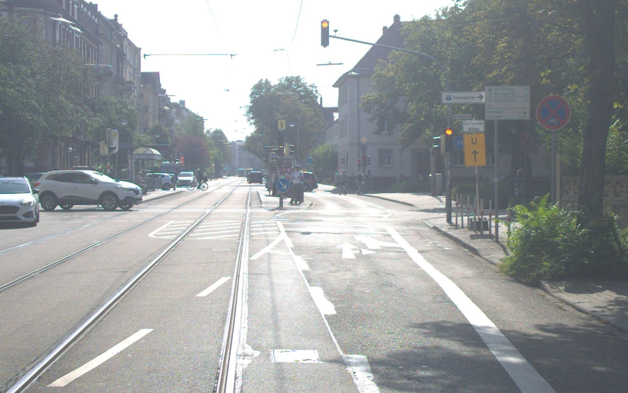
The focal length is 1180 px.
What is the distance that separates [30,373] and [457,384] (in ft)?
10.5

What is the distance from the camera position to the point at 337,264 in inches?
795

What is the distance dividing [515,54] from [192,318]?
1494 inches

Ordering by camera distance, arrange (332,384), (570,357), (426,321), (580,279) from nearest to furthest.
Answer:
1. (332,384)
2. (570,357)
3. (426,321)
4. (580,279)

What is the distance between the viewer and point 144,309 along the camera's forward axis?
13047 millimetres

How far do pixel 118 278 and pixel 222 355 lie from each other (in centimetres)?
748

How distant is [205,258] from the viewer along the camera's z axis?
2042cm

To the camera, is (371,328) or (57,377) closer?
(57,377)

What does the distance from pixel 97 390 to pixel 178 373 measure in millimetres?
933

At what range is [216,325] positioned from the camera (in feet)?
38.5

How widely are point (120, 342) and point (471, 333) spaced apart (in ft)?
11.8

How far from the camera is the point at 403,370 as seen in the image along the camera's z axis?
9226mm

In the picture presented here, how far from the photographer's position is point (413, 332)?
38.1 feet

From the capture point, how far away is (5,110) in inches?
2692

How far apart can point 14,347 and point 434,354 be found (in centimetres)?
366

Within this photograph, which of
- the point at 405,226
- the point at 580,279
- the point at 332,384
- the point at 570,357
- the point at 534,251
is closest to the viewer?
the point at 332,384

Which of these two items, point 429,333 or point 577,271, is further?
point 577,271

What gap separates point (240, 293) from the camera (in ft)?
49.2

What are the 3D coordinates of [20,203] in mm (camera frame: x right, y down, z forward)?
(-8415, 192, 33664)

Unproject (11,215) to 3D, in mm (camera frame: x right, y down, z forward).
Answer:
(-8613, 520, 33449)

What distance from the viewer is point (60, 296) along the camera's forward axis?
14359mm

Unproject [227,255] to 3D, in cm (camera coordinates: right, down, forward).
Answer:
(-156, 106, 2136)

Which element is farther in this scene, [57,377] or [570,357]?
[570,357]
